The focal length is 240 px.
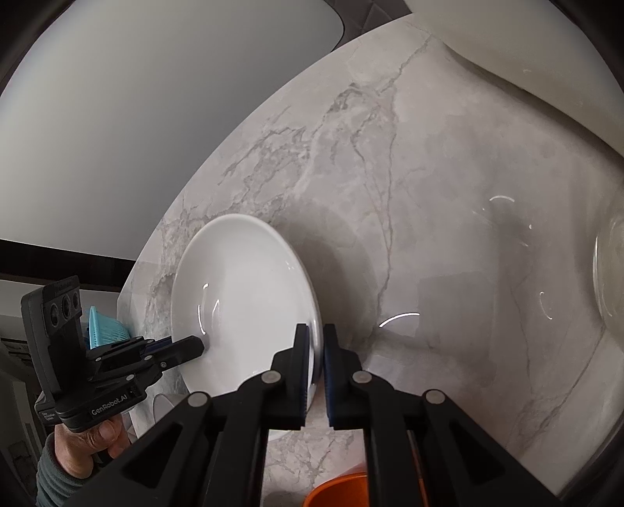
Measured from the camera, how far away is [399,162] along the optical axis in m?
0.142

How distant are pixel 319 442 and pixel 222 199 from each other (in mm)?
254

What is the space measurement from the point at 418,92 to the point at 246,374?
10.23 inches

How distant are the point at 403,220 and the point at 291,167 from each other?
10.9cm

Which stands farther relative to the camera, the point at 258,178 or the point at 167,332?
the point at 167,332

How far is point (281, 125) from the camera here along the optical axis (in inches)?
8.28

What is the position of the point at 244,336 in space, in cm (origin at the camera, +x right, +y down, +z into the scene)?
(-5.2, 5.0, 17.0)

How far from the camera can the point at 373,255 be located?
14.7cm

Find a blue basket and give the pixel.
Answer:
(105, 332)

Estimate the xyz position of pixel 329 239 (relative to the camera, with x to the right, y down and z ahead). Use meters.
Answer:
(0.011, -0.021, 0.166)

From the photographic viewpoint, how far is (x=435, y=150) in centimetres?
12.9

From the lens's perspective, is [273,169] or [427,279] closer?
[427,279]

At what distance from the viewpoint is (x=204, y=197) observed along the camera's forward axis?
0.881 ft

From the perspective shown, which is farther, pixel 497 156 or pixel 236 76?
pixel 236 76

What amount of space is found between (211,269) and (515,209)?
0.722 ft

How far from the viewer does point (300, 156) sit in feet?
0.624

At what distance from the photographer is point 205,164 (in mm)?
286

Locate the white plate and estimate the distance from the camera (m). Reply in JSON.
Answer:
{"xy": [242, 300], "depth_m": 0.173}

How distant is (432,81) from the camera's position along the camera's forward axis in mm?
129
